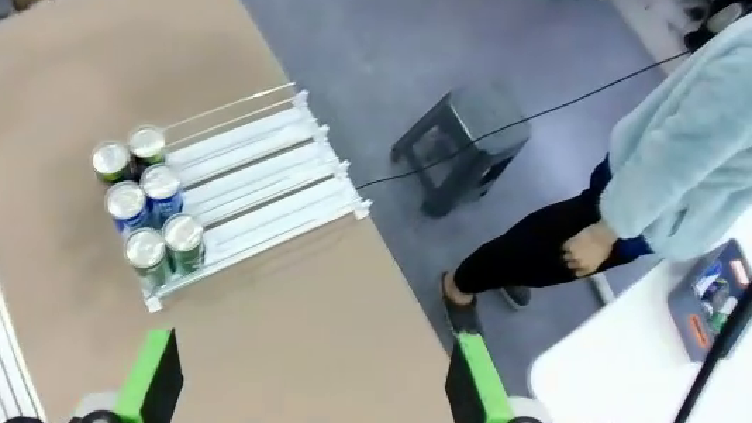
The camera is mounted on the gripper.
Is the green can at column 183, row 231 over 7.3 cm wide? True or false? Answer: False
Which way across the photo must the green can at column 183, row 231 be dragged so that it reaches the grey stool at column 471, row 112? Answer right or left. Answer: Right
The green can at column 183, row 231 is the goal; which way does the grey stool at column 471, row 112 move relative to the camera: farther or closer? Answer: Closer
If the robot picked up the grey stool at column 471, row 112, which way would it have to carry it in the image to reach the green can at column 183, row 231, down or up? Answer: Down
